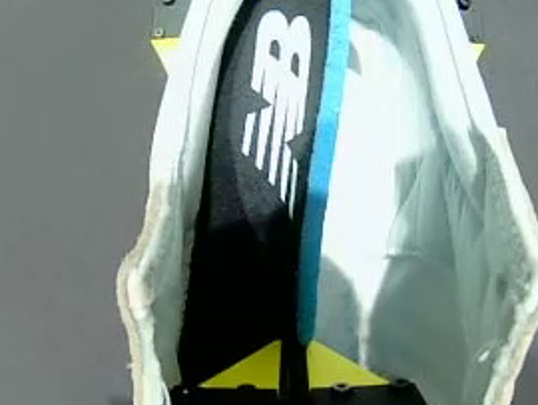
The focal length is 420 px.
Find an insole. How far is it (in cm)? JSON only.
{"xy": [281, 68], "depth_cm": 10.6}
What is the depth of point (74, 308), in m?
0.17
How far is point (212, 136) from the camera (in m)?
0.11
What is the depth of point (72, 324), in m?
0.17
